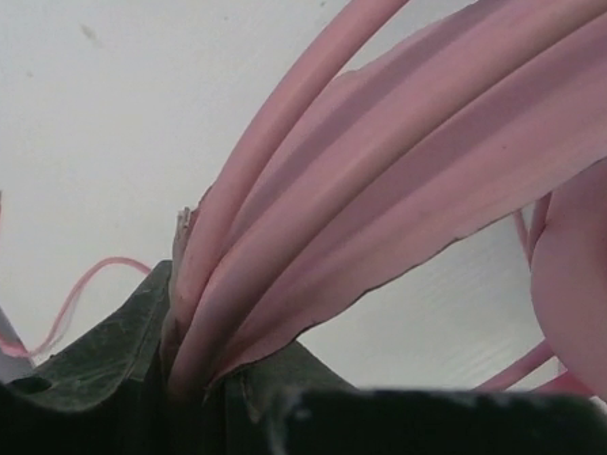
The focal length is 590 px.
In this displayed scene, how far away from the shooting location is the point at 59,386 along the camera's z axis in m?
0.069

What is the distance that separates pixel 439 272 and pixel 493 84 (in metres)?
0.289

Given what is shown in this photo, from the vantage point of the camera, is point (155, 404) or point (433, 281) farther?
point (433, 281)

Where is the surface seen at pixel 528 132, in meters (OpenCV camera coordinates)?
(0.031, -0.013, 0.087)

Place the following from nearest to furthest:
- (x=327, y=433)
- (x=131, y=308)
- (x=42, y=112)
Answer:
(x=327, y=433)
(x=131, y=308)
(x=42, y=112)

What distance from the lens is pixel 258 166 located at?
10.1 centimetres

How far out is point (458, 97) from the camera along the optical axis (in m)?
0.086

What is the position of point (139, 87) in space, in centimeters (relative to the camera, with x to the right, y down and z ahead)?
(-12.3, -10.5, 42.6)

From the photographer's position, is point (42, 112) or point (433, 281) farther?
point (42, 112)

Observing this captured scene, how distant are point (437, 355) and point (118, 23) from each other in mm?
322

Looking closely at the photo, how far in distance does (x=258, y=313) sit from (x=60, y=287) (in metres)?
0.459

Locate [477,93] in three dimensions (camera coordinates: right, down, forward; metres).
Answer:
(0.024, -0.019, 0.086)

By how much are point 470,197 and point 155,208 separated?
1.244 ft

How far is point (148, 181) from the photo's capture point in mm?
440

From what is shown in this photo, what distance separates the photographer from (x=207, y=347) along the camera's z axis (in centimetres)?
9.3

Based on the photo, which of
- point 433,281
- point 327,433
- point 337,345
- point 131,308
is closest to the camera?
point 327,433

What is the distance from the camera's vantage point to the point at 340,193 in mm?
89

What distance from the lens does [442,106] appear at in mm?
86

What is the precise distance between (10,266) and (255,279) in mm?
509

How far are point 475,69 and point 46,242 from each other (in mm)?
482

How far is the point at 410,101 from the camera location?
3.48 inches

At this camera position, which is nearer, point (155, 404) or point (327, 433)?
point (327, 433)

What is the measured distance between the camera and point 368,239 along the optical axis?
9.1 centimetres
